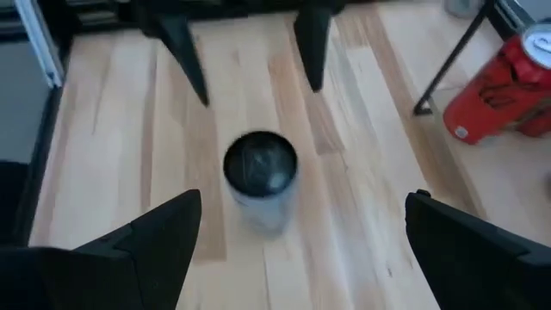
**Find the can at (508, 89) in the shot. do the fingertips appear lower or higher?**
lower

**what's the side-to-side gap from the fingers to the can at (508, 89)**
19.5 cm right

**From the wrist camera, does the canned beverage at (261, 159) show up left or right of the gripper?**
left

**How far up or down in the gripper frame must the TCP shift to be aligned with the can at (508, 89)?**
2.7 cm up

